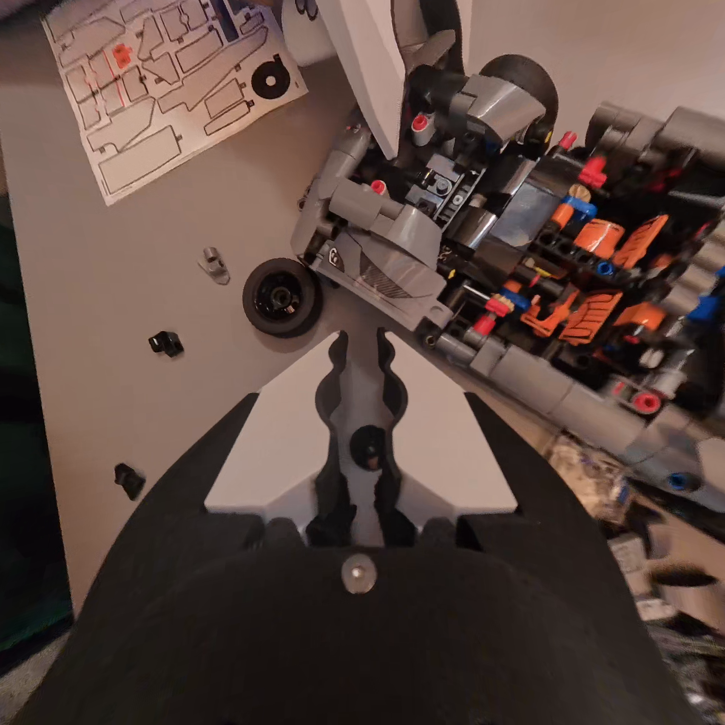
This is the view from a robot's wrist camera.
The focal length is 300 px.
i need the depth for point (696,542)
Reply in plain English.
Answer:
It's about 5.6 in away.
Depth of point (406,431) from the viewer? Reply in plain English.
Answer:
It's about 3.2 in away.
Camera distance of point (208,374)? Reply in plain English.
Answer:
About 7.3 in.
